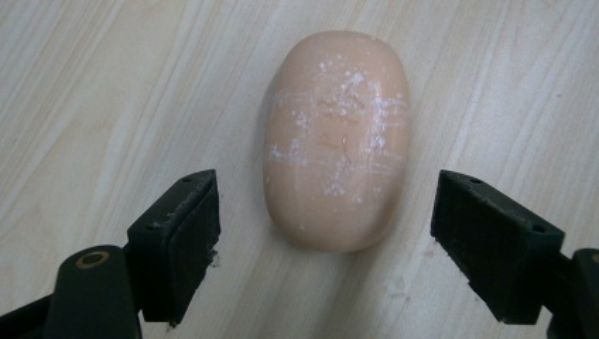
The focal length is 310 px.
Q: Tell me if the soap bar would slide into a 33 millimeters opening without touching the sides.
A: No
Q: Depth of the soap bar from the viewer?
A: Approx. 115 millimeters
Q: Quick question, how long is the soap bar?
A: Approx. 89 millimeters
